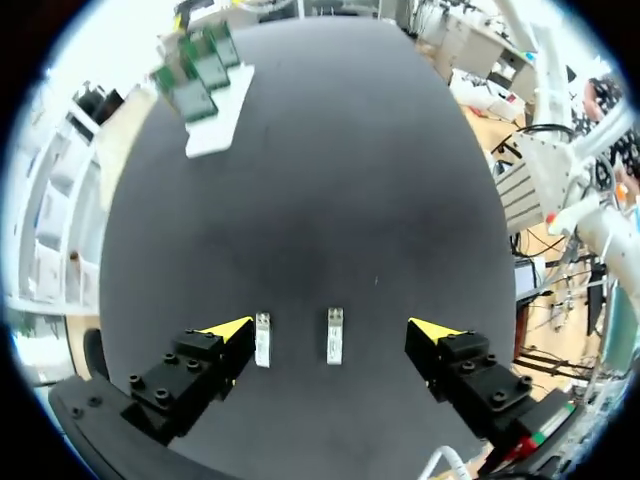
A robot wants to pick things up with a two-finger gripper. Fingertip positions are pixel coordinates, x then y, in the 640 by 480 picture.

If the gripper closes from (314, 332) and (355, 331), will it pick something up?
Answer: Yes

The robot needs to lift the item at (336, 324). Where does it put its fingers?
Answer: [[317, 336], [352, 336]]

